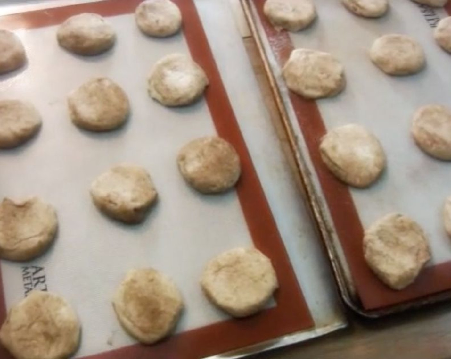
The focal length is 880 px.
Tell me if the raw cookie dough ball at (395,249) would slide into a 8.6 cm opening without touching the sides. Answer yes or no. Answer: yes
Is the round cookie dough at (239,281) small enough across to fit a 5 cm opening? Answer yes or no. Answer: no
Give the depth of the round cookie dough at (239,281) relative to the camera. Answer: I'd estimate 75 cm.
How far back from the lens is the raw cookie dough ball at (395,249)? Answer: Looks like 78 cm.
